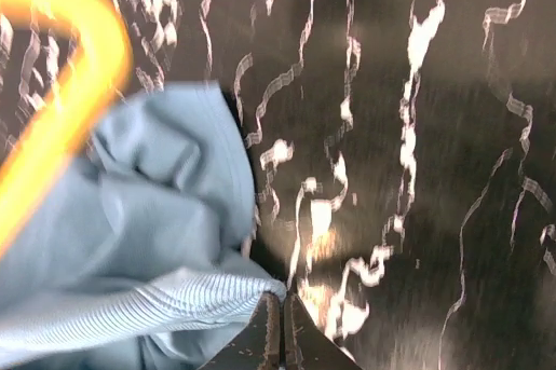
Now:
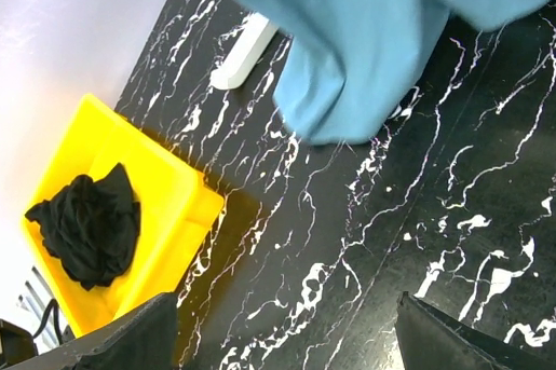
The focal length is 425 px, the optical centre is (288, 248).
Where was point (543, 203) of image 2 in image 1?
[342, 110]
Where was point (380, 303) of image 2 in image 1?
hidden
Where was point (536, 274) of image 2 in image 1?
[355, 198]
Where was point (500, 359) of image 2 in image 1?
on the gripper
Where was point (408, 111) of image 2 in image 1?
[172, 31]
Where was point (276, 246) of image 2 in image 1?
hidden
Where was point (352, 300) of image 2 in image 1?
hidden
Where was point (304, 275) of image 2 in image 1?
hidden
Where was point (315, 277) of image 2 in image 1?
hidden
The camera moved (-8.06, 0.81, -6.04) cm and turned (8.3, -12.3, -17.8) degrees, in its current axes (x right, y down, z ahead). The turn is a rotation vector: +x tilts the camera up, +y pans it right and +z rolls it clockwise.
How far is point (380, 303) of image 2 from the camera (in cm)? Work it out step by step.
In image 1: hidden, so can't triangulate
Depth ≈ 34.8 cm
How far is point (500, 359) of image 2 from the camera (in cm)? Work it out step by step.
In image 1: it moves with the camera, so can't triangulate
Depth ≈ 8.6 cm
